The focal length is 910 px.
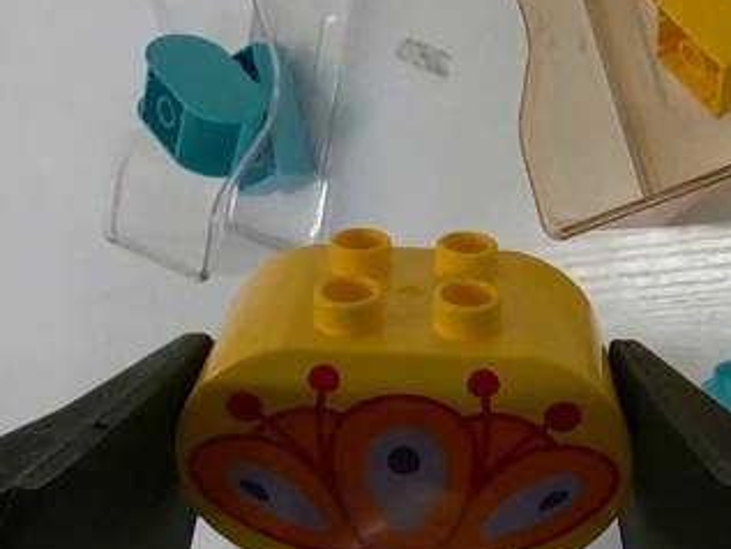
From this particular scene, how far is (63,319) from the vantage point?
0.59 metres

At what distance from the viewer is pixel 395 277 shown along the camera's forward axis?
0.14 meters

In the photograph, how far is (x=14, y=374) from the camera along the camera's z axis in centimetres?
63.4

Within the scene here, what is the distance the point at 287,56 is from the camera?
43.0 centimetres

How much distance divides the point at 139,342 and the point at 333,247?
41.5cm

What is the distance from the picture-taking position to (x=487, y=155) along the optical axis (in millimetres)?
358

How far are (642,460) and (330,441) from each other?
0.134ft

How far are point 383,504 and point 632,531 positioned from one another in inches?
1.36

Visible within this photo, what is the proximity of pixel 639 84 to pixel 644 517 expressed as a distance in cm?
22.8

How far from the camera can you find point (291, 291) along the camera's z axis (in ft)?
0.44

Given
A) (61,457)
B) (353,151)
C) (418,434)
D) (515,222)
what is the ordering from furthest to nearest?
1. (353,151)
2. (515,222)
3. (418,434)
4. (61,457)

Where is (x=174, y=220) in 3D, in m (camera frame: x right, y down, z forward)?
(-0.103, -0.030, 0.503)

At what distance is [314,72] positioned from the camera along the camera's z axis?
0.42 metres

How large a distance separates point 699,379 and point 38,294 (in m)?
0.45

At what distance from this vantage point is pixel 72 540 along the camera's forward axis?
3.77 inches

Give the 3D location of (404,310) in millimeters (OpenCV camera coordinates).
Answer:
(6, 5, 125)

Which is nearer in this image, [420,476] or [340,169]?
[420,476]

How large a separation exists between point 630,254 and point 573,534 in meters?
0.21

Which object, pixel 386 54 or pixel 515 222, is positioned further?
pixel 386 54

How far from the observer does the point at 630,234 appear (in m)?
0.32

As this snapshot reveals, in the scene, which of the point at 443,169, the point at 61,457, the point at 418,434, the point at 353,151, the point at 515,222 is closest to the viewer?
the point at 61,457

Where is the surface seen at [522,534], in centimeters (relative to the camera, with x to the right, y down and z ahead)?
(2.2, 3.6, 12.7)

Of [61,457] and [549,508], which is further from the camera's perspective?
[549,508]
